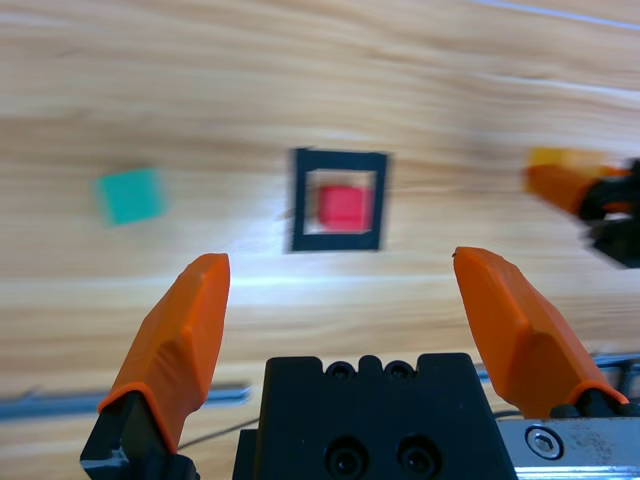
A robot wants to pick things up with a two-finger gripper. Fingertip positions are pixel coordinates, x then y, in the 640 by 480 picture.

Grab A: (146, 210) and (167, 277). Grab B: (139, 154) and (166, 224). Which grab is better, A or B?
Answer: B

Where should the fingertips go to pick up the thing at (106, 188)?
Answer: [[101, 199], [175, 189]]

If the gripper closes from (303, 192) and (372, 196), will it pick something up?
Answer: Yes

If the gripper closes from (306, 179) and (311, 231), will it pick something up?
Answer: No

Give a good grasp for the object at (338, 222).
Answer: [[303, 197], [369, 212]]

